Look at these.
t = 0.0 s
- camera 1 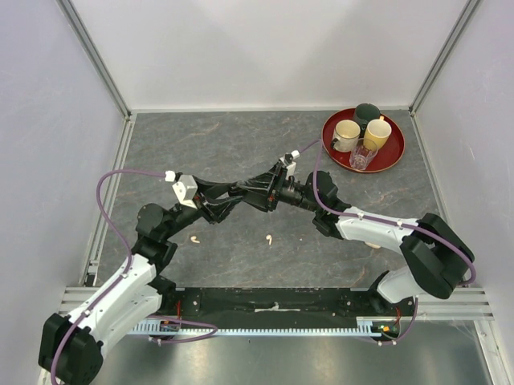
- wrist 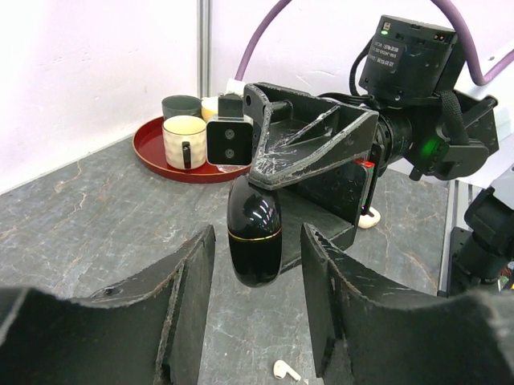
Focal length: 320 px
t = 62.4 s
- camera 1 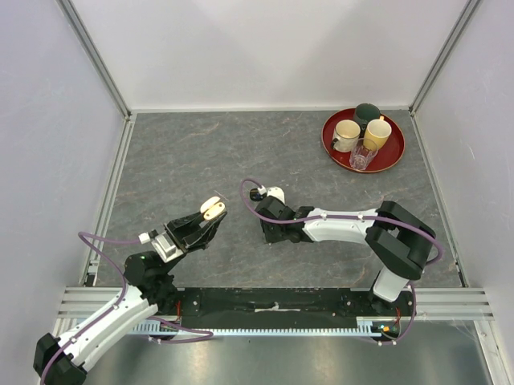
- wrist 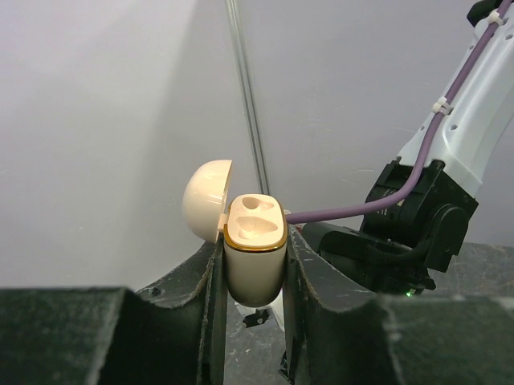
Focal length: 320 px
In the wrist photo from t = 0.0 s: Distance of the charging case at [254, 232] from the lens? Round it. 5 in
